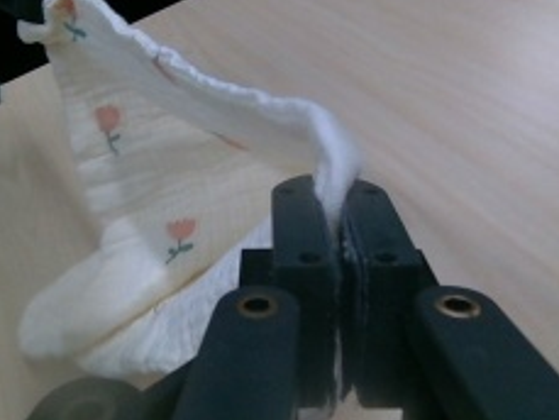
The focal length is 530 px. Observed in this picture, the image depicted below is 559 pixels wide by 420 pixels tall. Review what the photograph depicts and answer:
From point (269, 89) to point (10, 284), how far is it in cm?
22.9

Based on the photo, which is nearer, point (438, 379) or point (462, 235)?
point (438, 379)

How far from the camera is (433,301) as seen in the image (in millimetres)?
70

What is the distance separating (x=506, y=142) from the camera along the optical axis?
32.4cm

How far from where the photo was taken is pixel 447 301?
0.071 m

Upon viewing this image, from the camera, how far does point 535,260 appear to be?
10.44 inches

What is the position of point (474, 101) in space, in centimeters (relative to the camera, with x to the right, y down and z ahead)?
(13.2, -7.4, 35.7)

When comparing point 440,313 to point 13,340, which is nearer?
point 440,313

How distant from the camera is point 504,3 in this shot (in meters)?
0.433

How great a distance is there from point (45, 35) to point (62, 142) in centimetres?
19.3

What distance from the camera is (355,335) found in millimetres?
82

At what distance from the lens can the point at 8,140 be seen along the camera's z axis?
449mm

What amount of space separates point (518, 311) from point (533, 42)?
235mm

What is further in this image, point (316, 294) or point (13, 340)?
point (13, 340)

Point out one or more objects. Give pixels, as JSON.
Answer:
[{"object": "cloth", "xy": [152, 152]}]

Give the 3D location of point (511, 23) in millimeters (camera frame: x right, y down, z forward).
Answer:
(183, -147, 411)

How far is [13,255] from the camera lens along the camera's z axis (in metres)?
0.348

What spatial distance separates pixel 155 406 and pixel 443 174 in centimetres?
28.6
